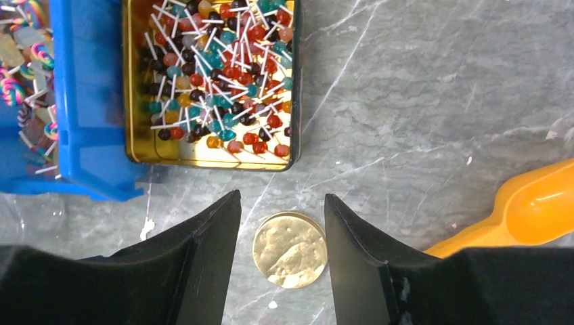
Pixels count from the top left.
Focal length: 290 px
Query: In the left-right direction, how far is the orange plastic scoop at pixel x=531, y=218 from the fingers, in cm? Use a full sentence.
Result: The side offset from the fingertips to the orange plastic scoop at pixel x=531, y=218 works out to 22.4 cm right.
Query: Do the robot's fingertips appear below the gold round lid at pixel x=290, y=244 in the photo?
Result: No.
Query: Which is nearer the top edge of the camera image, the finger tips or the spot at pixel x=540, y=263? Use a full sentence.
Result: The finger tips are closer to the top edge than the spot at pixel x=540, y=263.
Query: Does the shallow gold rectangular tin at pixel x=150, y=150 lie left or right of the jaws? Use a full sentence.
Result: The lateral correction needed for the shallow gold rectangular tin at pixel x=150, y=150 is to the left.
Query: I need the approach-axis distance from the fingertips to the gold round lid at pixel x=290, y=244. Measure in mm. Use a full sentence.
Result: To be level with the gold round lid at pixel x=290, y=244, the gripper must still advance 55 mm.
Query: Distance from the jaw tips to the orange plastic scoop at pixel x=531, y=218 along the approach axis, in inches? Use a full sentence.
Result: Moving straight along its axis, the tool tip reaches the level of the orange plastic scoop at pixel x=531, y=218 after 2.0 in.
